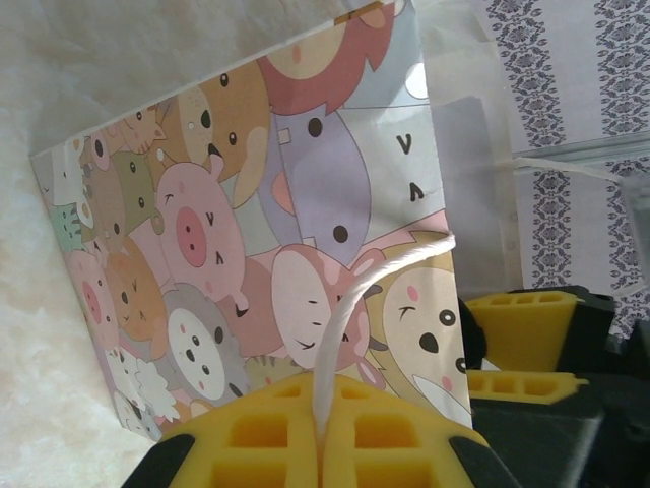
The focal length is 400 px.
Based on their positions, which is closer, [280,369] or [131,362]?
[280,369]

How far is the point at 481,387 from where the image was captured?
0.469 ft

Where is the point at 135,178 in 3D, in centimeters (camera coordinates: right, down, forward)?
(-9.6, -3.6, 20.9)

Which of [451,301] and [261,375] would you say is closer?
[451,301]

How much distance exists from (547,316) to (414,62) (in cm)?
14.7

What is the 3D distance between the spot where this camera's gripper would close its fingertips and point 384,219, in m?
0.062

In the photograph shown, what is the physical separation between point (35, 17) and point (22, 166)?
0.103 meters

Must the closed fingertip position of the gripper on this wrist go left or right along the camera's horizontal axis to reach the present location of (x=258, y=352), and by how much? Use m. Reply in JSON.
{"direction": "left", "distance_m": 0.029}

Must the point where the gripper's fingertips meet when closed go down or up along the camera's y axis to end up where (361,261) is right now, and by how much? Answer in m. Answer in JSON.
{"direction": "up", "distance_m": 0.029}

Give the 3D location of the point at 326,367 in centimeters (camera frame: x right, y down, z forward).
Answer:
(0.2, 2.4, 8.0)

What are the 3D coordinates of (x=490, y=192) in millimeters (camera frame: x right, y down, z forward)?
(101, -32, 235)

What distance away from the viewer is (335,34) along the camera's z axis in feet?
0.407

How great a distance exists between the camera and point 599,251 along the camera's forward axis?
772mm

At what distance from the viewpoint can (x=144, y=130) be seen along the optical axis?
194mm

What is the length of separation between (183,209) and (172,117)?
42mm

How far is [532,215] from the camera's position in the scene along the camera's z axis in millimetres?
872

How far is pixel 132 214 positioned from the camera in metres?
0.219

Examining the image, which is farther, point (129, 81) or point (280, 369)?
point (129, 81)

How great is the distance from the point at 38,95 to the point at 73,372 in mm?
194

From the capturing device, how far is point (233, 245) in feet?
0.584

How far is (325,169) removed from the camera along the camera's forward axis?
139 millimetres

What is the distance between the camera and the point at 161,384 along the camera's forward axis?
24.8 centimetres

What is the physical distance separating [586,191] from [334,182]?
88.8cm

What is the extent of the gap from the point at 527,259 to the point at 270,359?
2.663 ft

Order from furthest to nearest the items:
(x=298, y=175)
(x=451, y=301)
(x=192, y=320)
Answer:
1. (x=192, y=320)
2. (x=298, y=175)
3. (x=451, y=301)

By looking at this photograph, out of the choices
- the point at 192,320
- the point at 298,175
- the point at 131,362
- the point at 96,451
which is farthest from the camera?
the point at 96,451

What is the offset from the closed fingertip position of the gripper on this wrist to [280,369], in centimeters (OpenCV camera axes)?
(-1.8, 2.1, 8.6)
